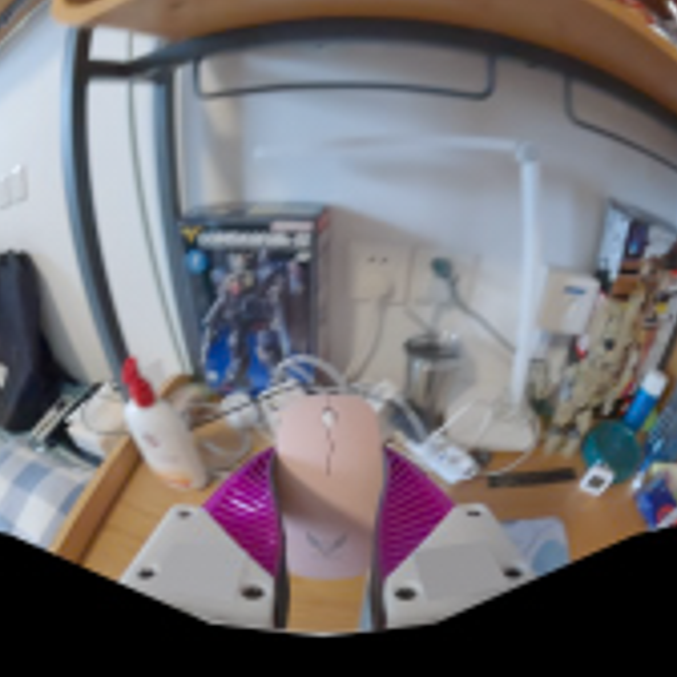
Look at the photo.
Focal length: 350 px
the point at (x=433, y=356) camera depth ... 0.480 m
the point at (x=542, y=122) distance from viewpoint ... 0.352 m
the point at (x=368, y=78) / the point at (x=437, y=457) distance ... 0.508 m
